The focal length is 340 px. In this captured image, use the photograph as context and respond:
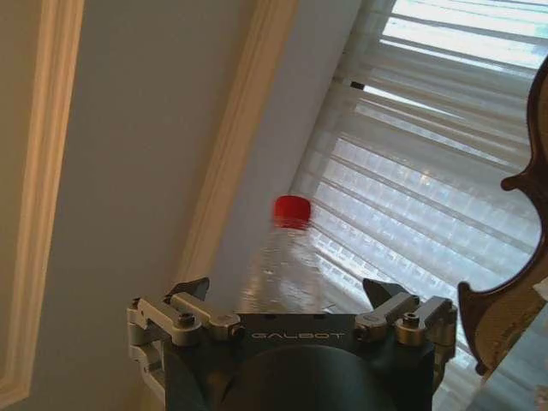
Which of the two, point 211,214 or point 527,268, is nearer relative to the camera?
point 527,268

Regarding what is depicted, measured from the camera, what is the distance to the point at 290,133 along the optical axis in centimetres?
236.9

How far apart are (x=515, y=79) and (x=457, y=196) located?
0.771m

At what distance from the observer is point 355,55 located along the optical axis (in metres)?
2.590

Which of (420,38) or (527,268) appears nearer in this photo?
(527,268)

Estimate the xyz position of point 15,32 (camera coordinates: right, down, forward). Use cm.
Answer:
(-94.4, -65.2, 123.4)

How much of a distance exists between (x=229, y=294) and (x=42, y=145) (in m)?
1.805

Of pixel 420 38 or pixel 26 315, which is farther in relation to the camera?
pixel 420 38

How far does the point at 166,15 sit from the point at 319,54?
1.039 metres

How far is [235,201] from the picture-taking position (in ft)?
7.344

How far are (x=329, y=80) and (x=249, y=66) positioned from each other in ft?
2.329

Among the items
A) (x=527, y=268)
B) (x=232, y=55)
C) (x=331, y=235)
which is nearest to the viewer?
(x=527, y=268)

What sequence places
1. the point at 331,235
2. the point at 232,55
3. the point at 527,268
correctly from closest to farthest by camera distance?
the point at 527,268, the point at 232,55, the point at 331,235

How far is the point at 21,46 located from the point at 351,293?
2.526 metres

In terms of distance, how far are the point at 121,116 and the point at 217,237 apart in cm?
101.4

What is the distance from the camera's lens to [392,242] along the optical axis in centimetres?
248.4

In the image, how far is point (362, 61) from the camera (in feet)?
8.404

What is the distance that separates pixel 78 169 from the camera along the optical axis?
5.117 feet

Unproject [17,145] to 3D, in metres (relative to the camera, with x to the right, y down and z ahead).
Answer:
(-1.074, -0.269, 1.410)

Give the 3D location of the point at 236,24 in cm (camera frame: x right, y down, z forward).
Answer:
(-18.7, -102.9, 186.1)

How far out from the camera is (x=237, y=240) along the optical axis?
2.491 meters

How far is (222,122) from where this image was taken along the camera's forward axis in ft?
6.966

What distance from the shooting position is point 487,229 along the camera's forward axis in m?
2.122
